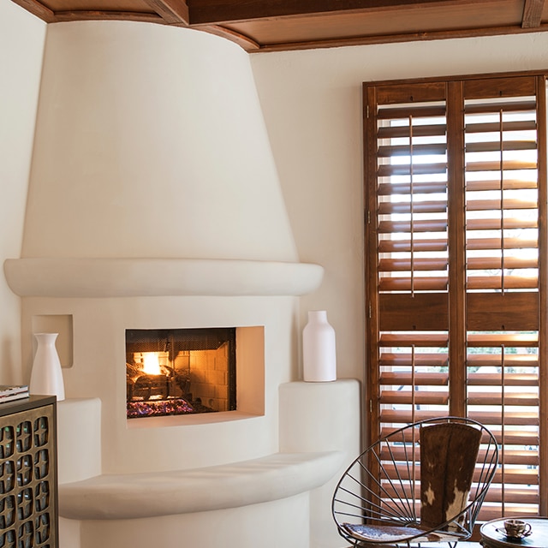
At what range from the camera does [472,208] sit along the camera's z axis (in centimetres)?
400

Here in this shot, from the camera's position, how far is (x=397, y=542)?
3.11 meters

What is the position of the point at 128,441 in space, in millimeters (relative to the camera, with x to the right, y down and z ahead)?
(-693, 795, 3666)

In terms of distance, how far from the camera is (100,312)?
12.0ft

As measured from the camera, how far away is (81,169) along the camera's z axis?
12.3 ft

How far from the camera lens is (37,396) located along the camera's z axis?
3.13 m

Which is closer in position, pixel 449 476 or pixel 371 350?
pixel 449 476

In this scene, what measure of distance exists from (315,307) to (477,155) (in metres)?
1.20

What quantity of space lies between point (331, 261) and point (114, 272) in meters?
1.30

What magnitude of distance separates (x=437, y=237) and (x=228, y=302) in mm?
1177

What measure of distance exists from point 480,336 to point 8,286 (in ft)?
7.79

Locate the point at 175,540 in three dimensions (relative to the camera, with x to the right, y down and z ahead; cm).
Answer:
(-47, 126, 366)

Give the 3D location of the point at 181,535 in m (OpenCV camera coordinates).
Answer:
(-0.44, 1.24, 3.67)

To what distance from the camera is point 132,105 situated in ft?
12.6

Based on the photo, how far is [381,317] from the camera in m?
4.14

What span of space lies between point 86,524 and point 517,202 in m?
2.64

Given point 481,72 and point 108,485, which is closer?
point 108,485

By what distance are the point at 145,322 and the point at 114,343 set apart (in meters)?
0.18

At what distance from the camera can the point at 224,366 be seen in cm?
415

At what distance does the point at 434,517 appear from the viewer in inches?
136
